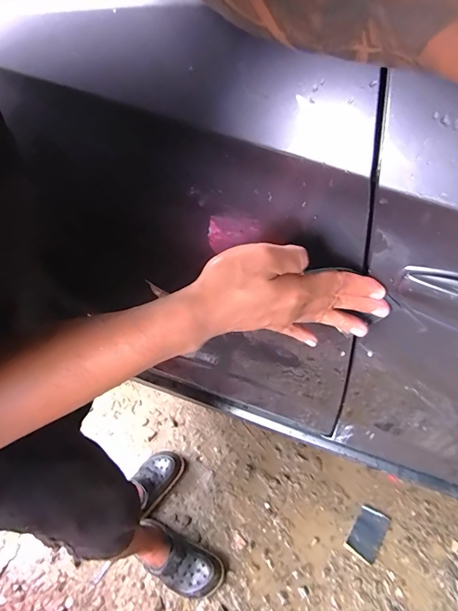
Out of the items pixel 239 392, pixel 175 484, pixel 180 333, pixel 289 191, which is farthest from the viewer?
pixel 175 484

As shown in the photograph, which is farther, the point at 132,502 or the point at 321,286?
the point at 132,502

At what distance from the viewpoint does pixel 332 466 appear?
1.00m

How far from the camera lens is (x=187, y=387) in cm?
84.1

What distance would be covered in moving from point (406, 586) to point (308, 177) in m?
0.95

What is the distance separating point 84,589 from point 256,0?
1170 mm

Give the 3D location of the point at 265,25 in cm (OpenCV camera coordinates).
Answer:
(2.2, -16.6, 22.1)

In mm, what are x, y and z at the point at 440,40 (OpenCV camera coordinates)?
(105, -131, 185)

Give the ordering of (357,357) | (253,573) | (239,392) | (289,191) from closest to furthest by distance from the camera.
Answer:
1. (289,191)
2. (357,357)
3. (239,392)
4. (253,573)

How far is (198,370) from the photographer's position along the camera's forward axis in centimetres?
70.0

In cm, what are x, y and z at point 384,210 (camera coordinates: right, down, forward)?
(11.8, -7.2, 28.2)

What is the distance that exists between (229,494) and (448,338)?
0.83 m

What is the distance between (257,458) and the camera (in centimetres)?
103.1

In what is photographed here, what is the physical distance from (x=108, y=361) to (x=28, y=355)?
0.06 metres

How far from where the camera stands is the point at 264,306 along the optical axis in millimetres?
293

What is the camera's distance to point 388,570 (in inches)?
33.23

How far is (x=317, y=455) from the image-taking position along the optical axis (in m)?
1.02

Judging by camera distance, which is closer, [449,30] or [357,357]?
[449,30]

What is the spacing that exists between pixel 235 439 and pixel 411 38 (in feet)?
3.37

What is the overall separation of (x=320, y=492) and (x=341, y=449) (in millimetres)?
312

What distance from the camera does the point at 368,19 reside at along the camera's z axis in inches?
7.61

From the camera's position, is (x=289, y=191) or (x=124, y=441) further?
(x=124, y=441)

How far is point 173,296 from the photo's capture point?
28.9 centimetres
